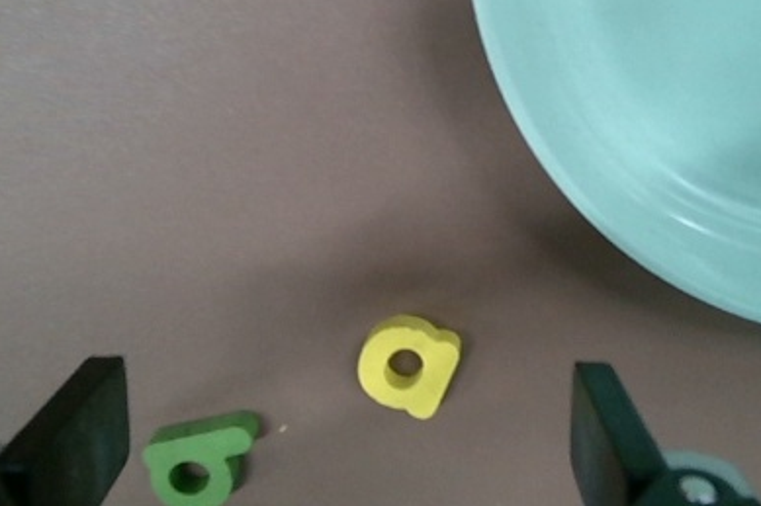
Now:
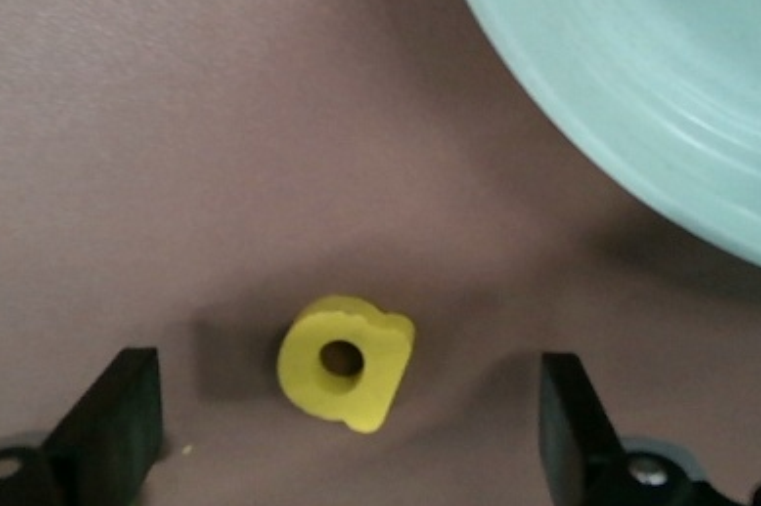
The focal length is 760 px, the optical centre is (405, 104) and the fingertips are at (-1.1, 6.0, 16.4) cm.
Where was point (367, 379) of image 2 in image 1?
[424, 378]
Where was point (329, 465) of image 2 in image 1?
[396, 446]
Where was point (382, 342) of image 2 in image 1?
[437, 351]
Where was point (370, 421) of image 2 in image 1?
[427, 410]
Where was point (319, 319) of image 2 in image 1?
[390, 333]
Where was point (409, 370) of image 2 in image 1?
[456, 372]
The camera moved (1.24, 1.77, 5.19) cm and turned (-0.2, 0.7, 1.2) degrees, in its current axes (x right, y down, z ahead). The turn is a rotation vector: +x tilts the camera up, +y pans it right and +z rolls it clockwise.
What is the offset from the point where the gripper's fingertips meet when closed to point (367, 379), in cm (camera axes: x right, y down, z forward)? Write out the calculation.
Same point in image 1: (424, 378)
Lens distortion: small
Without the rotation = (424, 378) rotated by (0.2, -0.7, -1.2) degrees = (420, 375)
Disparity in x = 420 - 367 = 53 px
Pixels from centre = 420 - 405 = 15 px
Depth = (focal length * move right - pixels from centre * move ahead) / disparity = (760 * 1.24 - 15 * 5.19) / 53 = (942.4 - 77.85) / 53 = 864.55 / 53 = 16.3 cm
Right of the camera = (x - centre x) * depth / focal length = (367 - 405) * 16.3 / 760 = -0.8 cm
Down from the camera = (y - centre y) * depth / focal length = (379 - 104) * 16.3 / 760 = 5.9 cm
Offset = (right, down, depth) - fingertips = (-0.8, 5.9, 16.3) - (-1.1, 6.0, 16.4) = (0.3, -0.1, -0.1) cm
Between the fingers? yes
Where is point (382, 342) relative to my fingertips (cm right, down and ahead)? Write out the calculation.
Same point in image 1: (437, 351)
Lens distortion: small
Without the rotation = (437, 351) rotated by (0.2, -0.7, -1.2) degrees = (433, 347)
Disparity in x = 433 - 382 = 51 px
Pixels from centre = 433 - 405 = 28 px
Depth = (focal length * move right - pixels from centre * move ahead) / disparity = (760 * 1.24 - 28 * 5.19) / 51 = (942.4 - 145.32) / 51 = 797.08 / 51 = 15.6 cm
Right of the camera = (x - centre x) * depth / focal length = (382 - 405) * 15.6 / 760 = -0.5 cm
Down from the camera = (y - centre y) * depth / focal length = (342 - 104) * 15.6 / 760 = 4.9 cm
Offset = (right, down, depth) - fingertips = (-0.5, 4.9, 15.6) - (-1.1, 6.0, 16.4) = (0.6, -1.1, -0.8) cm
Between the fingers? maybe
